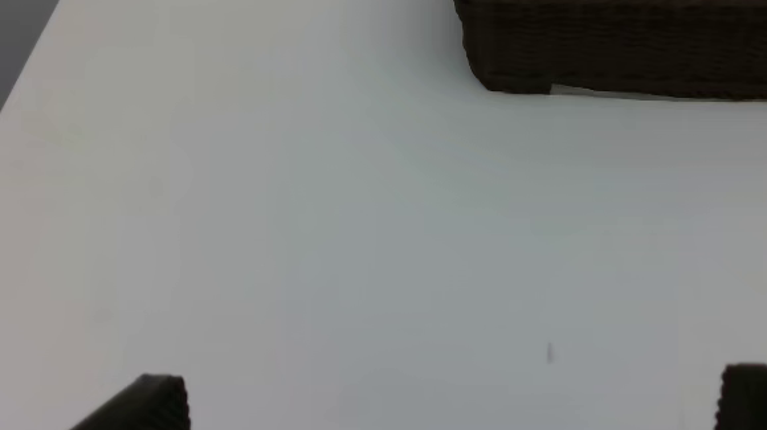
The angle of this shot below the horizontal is 52°.
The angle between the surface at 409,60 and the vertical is 90°.
